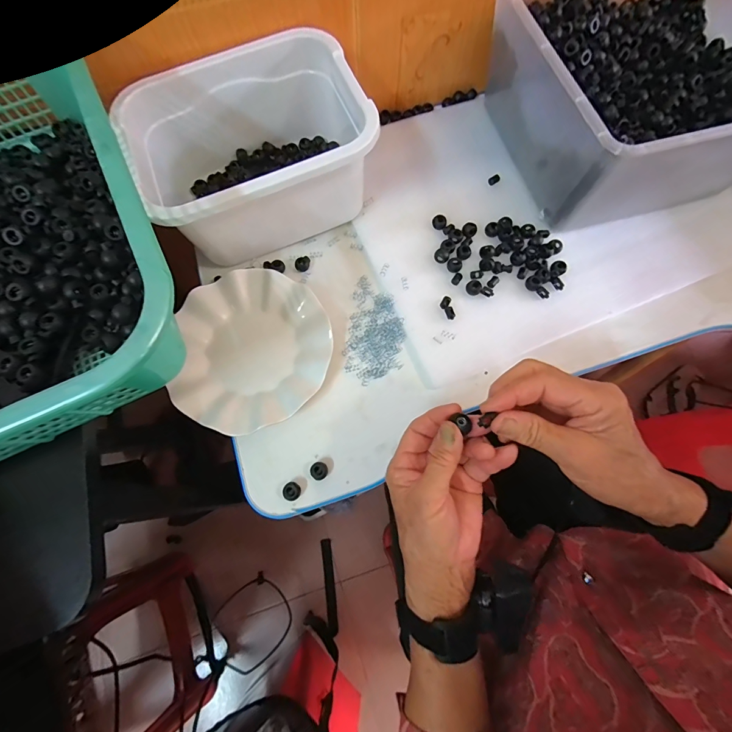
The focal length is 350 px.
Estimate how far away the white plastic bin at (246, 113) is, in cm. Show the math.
Opposite edges: (137, 191), (372, 101)
Physical span ~ 29.2 cm
Apparent span = sqrt((372 - 137)**2 + (191 - 101)**2) = 252 px
Distance = focal length * physical span / apparent span = 350 * 29.2 / 252 = 40.6 cm
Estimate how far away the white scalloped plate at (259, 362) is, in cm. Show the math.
Opposite edges: (250, 268), (250, 434)
Physical span ~ 18.7 cm
Apparent span = 434 - 268 = 166 px
Distance = focal length * physical span / apparent span = 350 * 18.7 / 166 = 39.4 cm
